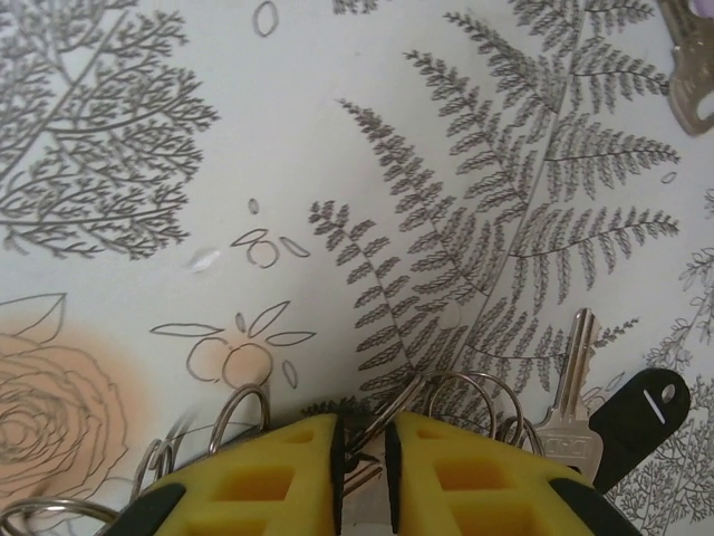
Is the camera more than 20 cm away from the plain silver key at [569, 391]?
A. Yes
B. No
B
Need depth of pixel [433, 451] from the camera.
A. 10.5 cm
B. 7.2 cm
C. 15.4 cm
B
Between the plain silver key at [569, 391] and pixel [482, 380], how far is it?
2.9 cm
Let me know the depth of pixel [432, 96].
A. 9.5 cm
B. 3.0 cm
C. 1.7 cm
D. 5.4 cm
A
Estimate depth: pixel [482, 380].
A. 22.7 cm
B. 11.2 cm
B
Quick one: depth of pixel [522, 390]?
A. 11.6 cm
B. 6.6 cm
A
